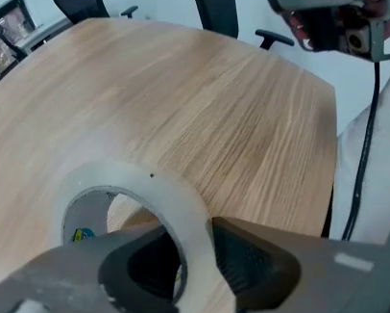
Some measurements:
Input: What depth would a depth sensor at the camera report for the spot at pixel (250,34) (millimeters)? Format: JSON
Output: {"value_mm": 817}
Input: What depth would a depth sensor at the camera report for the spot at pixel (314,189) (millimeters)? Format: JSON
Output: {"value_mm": 159}
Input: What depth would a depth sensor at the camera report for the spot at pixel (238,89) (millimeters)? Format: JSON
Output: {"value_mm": 228}
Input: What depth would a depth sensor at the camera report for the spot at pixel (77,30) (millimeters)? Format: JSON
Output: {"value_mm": 421}
